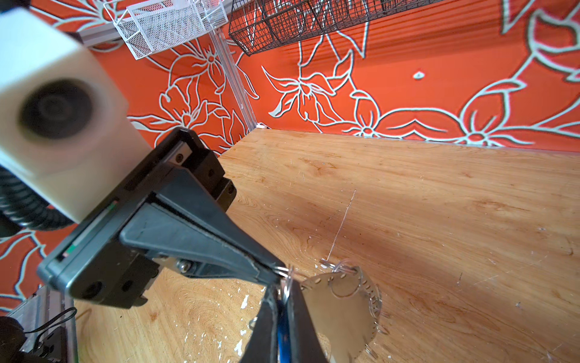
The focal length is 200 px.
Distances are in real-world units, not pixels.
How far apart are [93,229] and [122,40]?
68.9cm

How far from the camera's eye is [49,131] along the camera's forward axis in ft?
0.224

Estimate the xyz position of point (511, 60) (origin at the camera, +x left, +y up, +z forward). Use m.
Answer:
(-0.393, 0.185, 0.348)

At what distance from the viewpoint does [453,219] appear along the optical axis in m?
0.322

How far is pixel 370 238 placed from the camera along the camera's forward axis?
342 millimetres

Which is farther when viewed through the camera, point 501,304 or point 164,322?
point 164,322

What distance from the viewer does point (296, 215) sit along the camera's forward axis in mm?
433

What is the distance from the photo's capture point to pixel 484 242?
0.934 ft

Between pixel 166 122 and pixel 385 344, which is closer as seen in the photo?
pixel 385 344

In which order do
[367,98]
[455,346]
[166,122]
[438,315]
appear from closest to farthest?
[455,346]
[438,315]
[367,98]
[166,122]

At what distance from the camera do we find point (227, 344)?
0.290 meters

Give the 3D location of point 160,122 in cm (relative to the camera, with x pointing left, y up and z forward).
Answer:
(40.3, 16.4, 66.7)

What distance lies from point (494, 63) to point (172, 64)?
0.814m

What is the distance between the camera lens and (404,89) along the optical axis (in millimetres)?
475

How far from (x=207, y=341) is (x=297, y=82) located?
25.24 inches

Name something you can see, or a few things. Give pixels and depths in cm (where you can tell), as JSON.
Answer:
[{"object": "blue tag", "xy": [284, 334], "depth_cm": 7.4}, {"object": "keyring", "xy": [340, 317]}]

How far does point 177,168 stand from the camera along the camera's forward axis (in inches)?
4.77

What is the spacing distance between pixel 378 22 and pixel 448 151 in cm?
29.8
